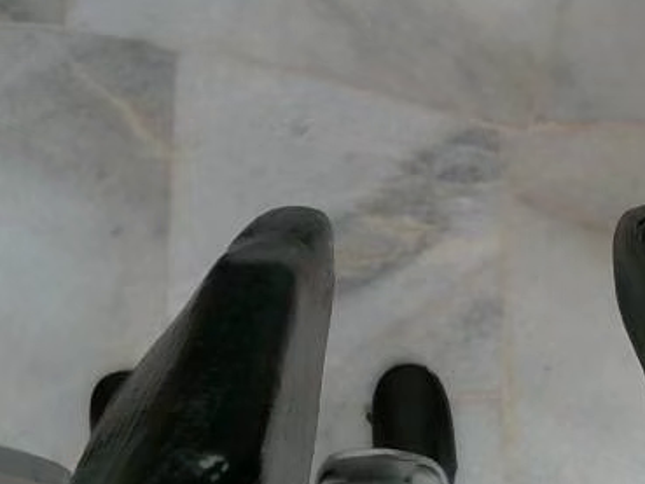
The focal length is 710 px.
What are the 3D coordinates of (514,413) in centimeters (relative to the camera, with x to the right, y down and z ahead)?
(17.8, 15.8, 66.0)

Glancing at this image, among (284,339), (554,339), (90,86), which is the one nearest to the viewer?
(284,339)

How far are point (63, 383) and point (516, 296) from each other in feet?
1.492

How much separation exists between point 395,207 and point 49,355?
14.89 inches

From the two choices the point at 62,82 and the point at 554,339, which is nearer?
the point at 554,339

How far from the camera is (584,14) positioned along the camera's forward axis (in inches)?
28.01

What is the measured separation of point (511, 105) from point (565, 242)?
0.146 metres

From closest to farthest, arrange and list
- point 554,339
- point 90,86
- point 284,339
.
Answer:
point 284,339 < point 554,339 < point 90,86

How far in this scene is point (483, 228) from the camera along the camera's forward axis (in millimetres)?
683

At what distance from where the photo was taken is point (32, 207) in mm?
762

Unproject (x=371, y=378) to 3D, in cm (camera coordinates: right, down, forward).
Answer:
(4.6, 12.8, 68.3)

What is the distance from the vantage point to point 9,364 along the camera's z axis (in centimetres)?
74.7

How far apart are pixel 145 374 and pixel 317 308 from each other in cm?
2.7

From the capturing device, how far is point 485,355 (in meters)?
0.669

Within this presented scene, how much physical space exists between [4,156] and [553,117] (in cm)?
57.8

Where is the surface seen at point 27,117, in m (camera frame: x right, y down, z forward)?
(-0.318, -0.135, 0.778)

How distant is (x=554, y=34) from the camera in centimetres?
70.9

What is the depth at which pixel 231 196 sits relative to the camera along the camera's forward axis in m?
0.727

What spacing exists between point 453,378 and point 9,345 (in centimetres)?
44.7

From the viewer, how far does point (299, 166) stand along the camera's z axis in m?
0.719

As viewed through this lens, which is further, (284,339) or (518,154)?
(518,154)

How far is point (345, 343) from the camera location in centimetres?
69.0

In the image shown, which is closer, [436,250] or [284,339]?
[284,339]
